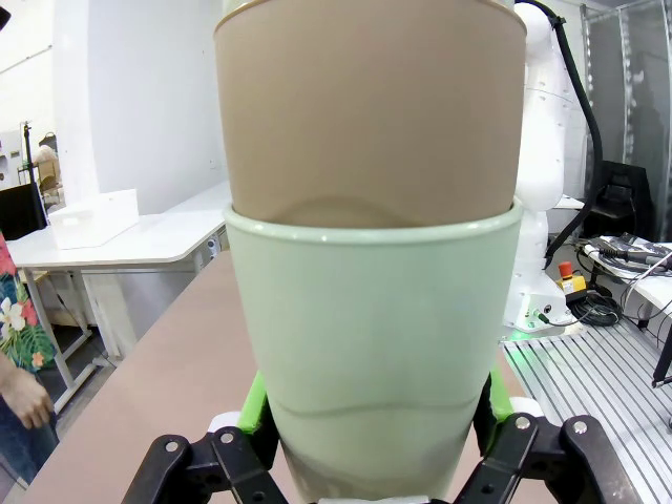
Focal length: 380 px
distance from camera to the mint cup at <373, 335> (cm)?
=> 7.7 centimeters
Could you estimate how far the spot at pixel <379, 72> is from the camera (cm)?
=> 6.0 centimeters
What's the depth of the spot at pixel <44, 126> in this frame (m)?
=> 2.266 meters
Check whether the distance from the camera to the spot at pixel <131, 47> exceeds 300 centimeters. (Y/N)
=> N
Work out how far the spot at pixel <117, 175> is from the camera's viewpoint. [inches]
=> 71.9 inches
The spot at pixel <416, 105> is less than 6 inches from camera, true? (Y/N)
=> Y
